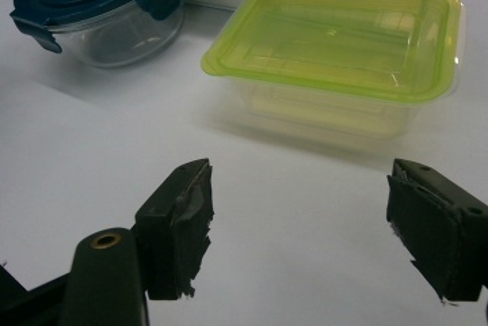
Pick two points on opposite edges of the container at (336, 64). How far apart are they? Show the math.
Real size ≈ 15.1 cm
Edge pixels: (204, 69), (457, 69)
Apparent size = 457 − 204 = 253 px
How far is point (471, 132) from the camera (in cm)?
19.5
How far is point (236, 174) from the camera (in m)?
0.207
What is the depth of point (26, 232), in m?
0.207
